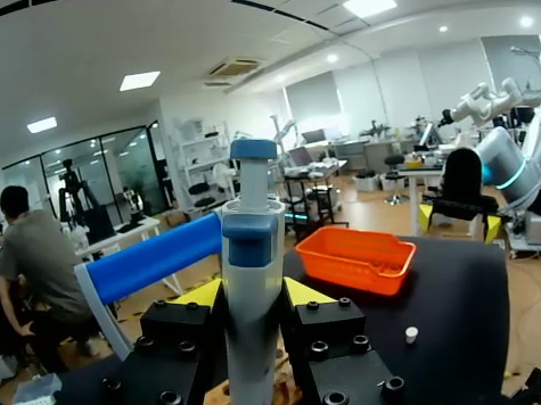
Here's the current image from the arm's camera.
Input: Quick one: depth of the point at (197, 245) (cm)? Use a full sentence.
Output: Along the camera's viewing axis, the point at (197, 245) is 41.1 centimeters out.
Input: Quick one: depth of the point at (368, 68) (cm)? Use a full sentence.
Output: Along the camera's viewing axis, the point at (368, 68) is 450.8 centimeters out.
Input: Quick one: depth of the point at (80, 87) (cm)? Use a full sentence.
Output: Along the camera's viewing axis, the point at (80, 87) is 233.0 centimeters out.
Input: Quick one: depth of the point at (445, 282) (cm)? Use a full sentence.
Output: Along the camera's viewing axis, the point at (445, 282) is 43.6 centimeters out.
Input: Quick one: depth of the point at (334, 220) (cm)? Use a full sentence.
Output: Along the camera's viewing axis, the point at (334, 220) is 286.8 centimeters out.
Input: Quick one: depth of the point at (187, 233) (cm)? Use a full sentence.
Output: Along the camera's viewing axis, the point at (187, 233) is 40.4 centimeters out.
